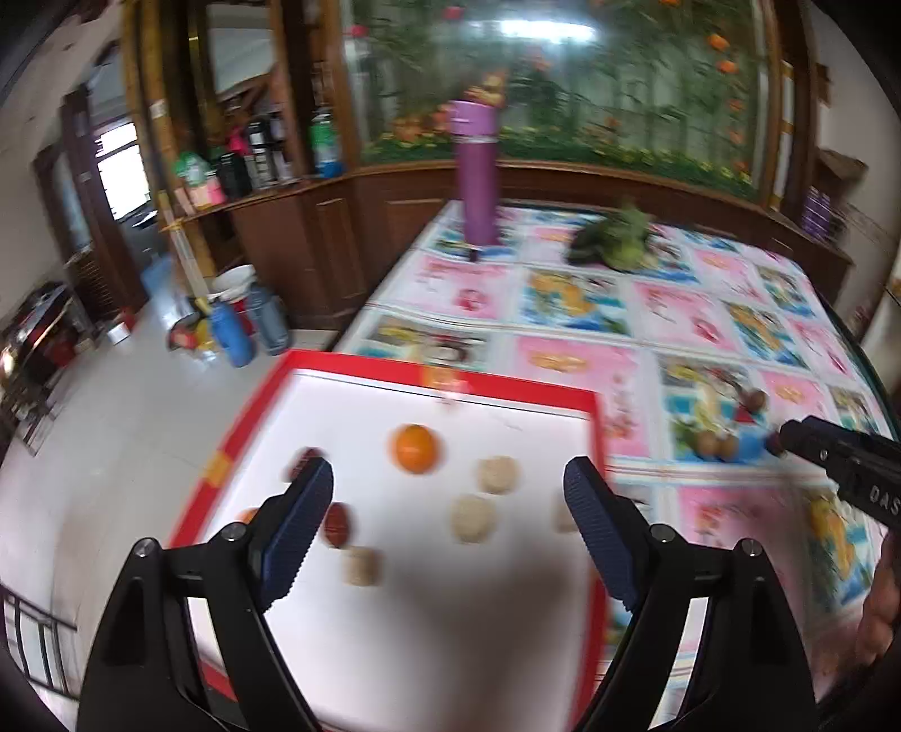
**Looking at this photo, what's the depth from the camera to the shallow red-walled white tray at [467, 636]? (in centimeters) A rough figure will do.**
15 centimeters.

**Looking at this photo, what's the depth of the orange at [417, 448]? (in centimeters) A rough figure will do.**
21 centimeters.

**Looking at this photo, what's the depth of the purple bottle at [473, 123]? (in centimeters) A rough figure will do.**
37 centimeters.

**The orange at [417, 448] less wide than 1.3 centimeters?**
No.

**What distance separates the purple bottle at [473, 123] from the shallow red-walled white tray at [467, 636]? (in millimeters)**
527 millimeters.

